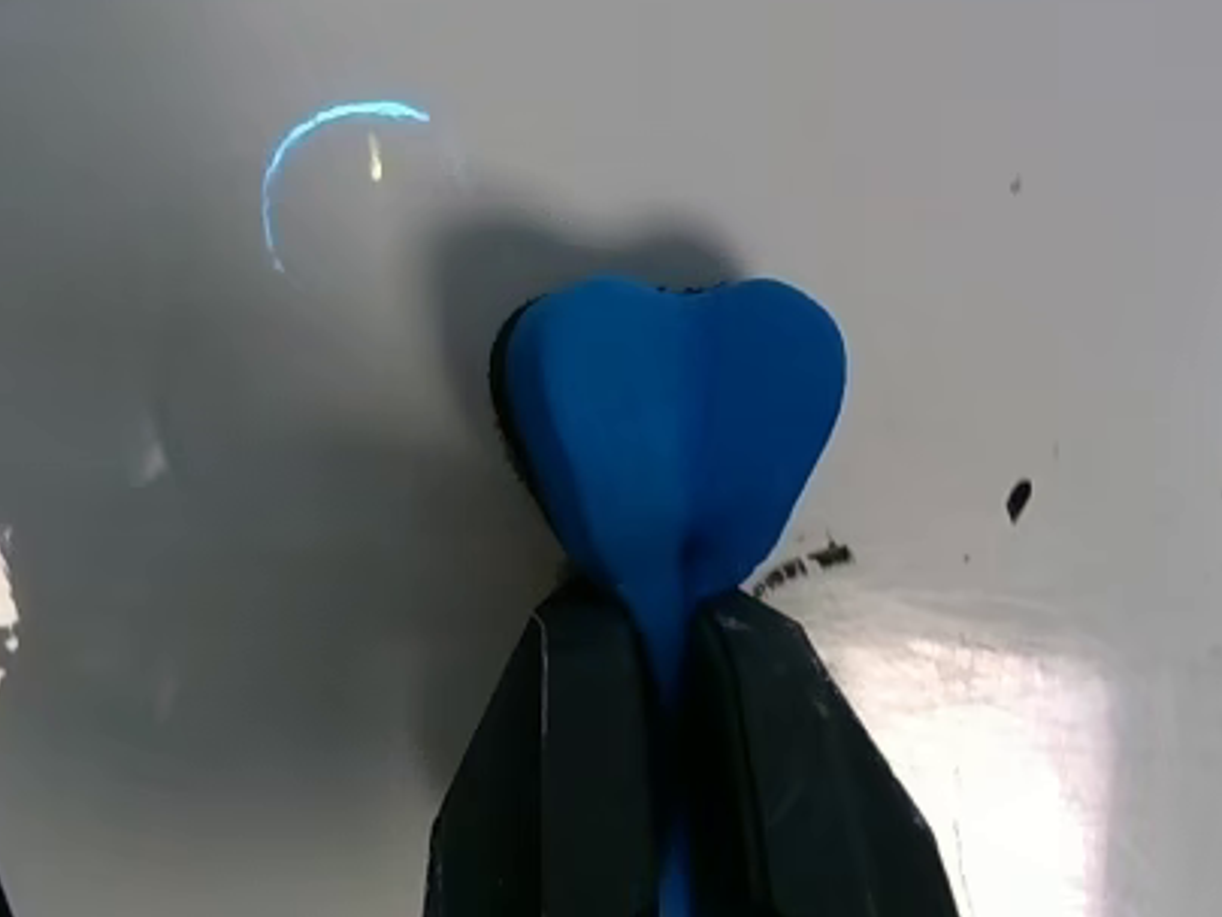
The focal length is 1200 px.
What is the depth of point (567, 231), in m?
0.134
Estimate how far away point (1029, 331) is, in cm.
14.5
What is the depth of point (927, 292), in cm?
14.2
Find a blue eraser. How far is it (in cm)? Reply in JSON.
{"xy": [666, 416], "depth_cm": 11.5}
